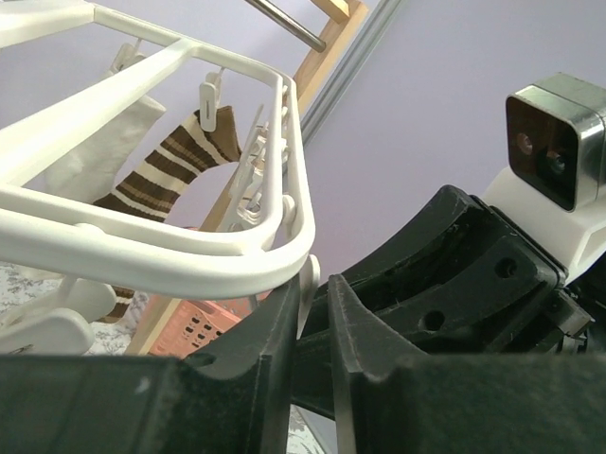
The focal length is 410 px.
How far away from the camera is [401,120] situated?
782 millimetres

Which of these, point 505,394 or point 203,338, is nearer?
point 505,394

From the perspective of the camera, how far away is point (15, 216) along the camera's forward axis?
93mm

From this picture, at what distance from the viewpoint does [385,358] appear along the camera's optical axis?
0.245ft

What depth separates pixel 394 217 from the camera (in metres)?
0.782

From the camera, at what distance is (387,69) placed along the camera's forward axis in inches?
31.58

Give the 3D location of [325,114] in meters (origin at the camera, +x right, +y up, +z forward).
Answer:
(0.049, 0.241, 0.877)

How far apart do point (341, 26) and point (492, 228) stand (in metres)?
0.254

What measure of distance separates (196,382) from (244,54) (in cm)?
74.5

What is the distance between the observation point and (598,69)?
596mm

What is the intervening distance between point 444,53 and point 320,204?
380 millimetres

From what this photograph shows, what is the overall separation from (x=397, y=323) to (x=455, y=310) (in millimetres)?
22

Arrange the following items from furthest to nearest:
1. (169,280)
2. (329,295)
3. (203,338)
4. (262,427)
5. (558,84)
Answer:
1. (203,338)
2. (558,84)
3. (329,295)
4. (169,280)
5. (262,427)

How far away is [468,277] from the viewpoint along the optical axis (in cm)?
15.2

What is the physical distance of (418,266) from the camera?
176 mm

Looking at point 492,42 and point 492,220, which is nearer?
point 492,220

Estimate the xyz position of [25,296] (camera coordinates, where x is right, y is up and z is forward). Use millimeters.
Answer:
(-436, -109, 651)
